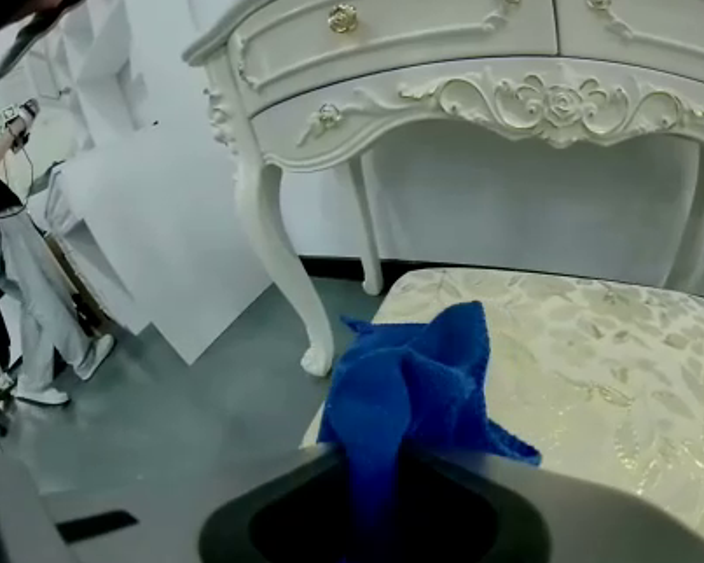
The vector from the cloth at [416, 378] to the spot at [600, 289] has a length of 18 centimetres.
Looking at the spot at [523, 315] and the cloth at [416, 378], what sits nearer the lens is the cloth at [416, 378].
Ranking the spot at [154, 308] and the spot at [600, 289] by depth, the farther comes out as the spot at [154, 308].
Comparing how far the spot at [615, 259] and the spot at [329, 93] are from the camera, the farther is the spot at [615, 259].
